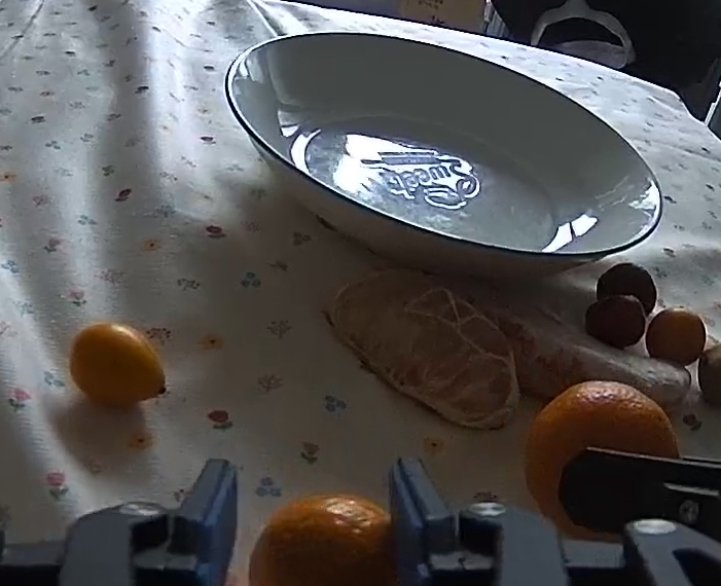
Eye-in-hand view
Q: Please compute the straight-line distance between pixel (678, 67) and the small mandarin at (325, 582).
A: approx 1.273 meters
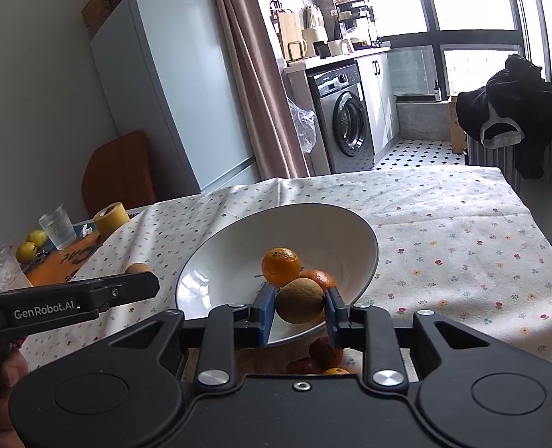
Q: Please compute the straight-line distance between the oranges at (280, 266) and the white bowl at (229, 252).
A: approx 0.090 meters
